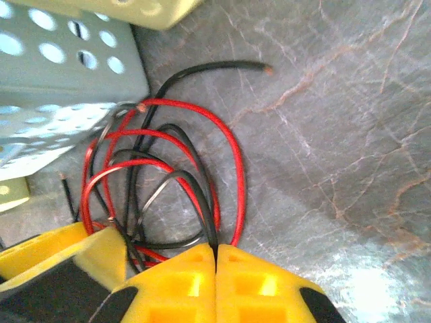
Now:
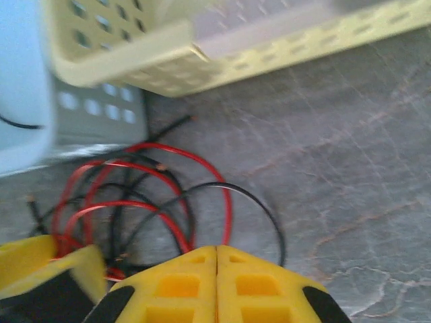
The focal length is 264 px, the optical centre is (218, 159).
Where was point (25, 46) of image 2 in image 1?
hidden
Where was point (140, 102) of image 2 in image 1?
[129, 46]
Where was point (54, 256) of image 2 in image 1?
hidden
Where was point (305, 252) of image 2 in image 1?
[380, 206]
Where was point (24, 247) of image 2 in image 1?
[60, 233]
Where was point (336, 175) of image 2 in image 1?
[421, 71]
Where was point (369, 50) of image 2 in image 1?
out of view
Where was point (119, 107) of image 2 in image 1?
[96, 53]
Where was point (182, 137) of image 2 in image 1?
[187, 79]
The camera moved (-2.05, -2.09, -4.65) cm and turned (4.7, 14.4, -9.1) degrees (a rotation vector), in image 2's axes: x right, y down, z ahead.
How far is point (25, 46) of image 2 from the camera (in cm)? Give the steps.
Same point in image 1: hidden, so can't triangulate
Estimated depth ≈ 23.1 cm
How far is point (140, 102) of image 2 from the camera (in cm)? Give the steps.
Same point in image 1: (129, 46)
Lens distortion: small
Corrected for the turn = (129, 46) rotated by (-4.7, -14.4, 9.1) degrees = (72, 40)
Parallax in x = 72 − 140 = -68 px
Pixels from centre = 72 − 218 = -146 px
Depth = (focal length × move right − pixels from centre × move ahead) ÷ parallax = (264 × (-2.05) − (-146) × (-4.65)) ÷ (-68) = (-541.2 − 678.9) ÷ (-68) = -1220.1 ÷ (-68) = 17.9 cm
